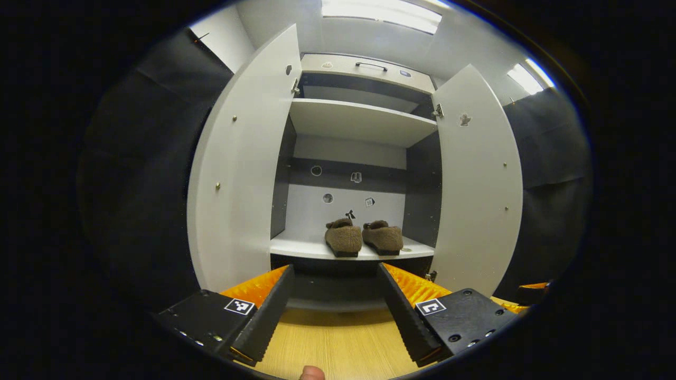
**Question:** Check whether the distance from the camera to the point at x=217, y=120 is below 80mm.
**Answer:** No

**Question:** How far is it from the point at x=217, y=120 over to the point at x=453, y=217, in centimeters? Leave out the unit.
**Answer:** 52.6

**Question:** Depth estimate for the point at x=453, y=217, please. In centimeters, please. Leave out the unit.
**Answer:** 36.7

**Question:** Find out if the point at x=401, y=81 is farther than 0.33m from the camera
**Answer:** Yes

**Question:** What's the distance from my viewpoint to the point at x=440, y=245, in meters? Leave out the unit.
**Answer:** 0.406

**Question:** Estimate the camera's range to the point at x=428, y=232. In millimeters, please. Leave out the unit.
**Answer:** 489

